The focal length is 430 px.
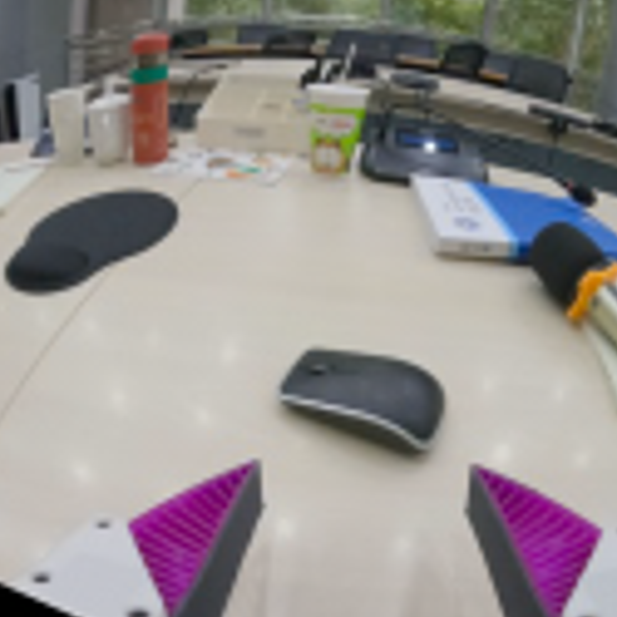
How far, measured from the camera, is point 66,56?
4.018 metres

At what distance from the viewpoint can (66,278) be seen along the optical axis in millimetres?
385

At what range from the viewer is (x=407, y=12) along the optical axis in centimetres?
407.0

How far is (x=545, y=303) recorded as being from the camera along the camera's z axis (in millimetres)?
396

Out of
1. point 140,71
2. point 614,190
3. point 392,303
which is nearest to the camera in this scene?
point 392,303

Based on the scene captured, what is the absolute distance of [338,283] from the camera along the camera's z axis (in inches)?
15.95

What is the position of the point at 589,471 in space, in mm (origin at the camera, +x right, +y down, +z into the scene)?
(189, 114, 234)

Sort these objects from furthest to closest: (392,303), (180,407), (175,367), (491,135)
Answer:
(491,135) → (392,303) → (175,367) → (180,407)

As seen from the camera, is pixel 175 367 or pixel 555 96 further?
pixel 555 96

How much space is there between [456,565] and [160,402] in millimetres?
213

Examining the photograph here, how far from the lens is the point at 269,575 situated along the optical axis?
0.625ft

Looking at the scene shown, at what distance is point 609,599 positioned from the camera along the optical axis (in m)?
0.058

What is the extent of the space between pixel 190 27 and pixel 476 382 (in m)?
5.689

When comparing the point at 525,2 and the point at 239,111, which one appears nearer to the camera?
the point at 239,111

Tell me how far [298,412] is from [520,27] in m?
5.575

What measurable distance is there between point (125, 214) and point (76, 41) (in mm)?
5550

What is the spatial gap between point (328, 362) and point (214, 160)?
50.7 cm

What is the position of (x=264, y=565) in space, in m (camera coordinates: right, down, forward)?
(-0.027, 0.132, 0.195)

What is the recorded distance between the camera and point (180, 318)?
13.88 inches

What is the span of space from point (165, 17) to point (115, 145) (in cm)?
505.3

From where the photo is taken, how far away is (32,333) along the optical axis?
326 millimetres

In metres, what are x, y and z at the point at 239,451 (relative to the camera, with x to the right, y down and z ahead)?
(-0.044, 0.087, 0.254)

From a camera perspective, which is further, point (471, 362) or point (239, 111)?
point (239, 111)
